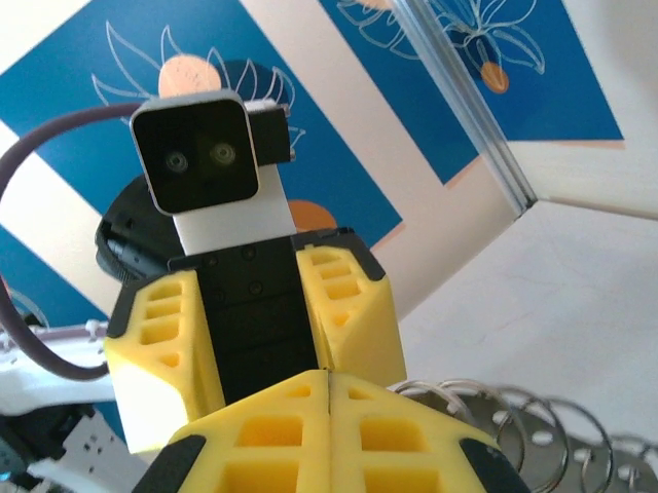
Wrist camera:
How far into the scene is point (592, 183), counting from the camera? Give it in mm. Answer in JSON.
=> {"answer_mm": 663}
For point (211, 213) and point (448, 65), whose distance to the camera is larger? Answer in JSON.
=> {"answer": "point (448, 65)"}
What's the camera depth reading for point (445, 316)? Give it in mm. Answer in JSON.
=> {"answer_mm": 711}
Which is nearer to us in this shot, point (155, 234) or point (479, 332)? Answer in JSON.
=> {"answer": "point (155, 234)"}
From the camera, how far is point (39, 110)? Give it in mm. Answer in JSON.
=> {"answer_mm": 628}
